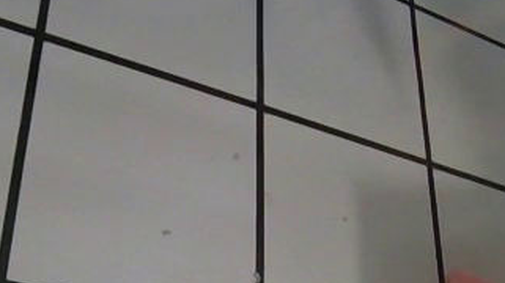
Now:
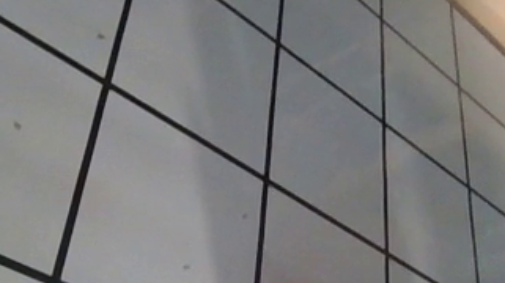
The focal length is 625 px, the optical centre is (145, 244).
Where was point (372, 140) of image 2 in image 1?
[399, 31]
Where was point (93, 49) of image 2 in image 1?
out of view
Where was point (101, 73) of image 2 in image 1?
[31, 23]
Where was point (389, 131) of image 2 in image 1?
[420, 13]
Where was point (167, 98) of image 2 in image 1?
[120, 35]
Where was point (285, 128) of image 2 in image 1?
[279, 38]
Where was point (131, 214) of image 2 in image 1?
[88, 185]
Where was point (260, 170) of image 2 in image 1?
[251, 97]
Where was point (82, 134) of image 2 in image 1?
[15, 102]
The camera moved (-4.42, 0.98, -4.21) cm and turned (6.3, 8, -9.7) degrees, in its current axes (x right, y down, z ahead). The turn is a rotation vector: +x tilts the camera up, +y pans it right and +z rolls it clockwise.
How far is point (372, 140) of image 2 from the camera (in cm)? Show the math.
In image 1: (399, 31)
Lens distortion: small
Without the rotation = (399, 31) rotated by (-6.3, -8, 9.7) degrees = (321, 148)
Parallax in x = 321 - 372 = -51 px
Pixels from centre = 321 - 145 = 176 px
Depth = (focal length × move right - pixels from centre × move ahead) / parallax = (625 × (-4.42) - 176 × (-4.21)) / (-51) = (-2762.5 - (-740.96)) / (-51) = -2021.54 / (-51) = 39.6 cm
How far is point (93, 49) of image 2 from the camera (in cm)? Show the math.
In image 1: out of view, so can't triangulate
Depth by eye ≈ 28.2 cm
